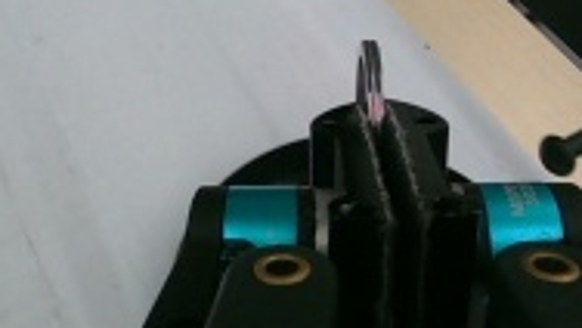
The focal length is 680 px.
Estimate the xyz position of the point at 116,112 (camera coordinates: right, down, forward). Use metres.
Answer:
(-0.095, -0.028, 0.368)

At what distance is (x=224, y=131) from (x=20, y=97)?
115 millimetres

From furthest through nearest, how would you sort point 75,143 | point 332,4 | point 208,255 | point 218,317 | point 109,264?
point 332,4
point 75,143
point 109,264
point 208,255
point 218,317

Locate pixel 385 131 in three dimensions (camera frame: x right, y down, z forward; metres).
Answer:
(0.015, -0.005, 0.106)

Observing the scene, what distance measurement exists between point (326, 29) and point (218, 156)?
10.9 centimetres

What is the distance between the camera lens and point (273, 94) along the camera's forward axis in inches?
14.85

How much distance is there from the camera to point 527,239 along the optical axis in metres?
0.082

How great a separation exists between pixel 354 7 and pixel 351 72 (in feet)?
0.171

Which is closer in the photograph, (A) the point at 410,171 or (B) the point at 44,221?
(A) the point at 410,171

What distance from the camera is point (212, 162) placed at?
35.3 centimetres

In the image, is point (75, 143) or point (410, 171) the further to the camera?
point (75, 143)

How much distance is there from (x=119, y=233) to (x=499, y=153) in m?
0.201

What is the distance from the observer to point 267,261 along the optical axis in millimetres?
72

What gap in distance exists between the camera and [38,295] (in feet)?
1.027

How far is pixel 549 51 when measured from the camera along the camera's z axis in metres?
0.426

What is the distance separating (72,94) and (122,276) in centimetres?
11.5

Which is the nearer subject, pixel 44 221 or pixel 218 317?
pixel 218 317

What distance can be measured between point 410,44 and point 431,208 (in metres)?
0.331

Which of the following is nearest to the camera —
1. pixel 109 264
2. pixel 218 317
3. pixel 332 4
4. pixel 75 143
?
pixel 218 317

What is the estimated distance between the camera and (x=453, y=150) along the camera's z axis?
359mm

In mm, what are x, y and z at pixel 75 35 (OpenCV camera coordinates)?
(-127, -76, 397)

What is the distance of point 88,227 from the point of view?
331mm

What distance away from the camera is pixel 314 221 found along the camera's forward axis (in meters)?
0.088
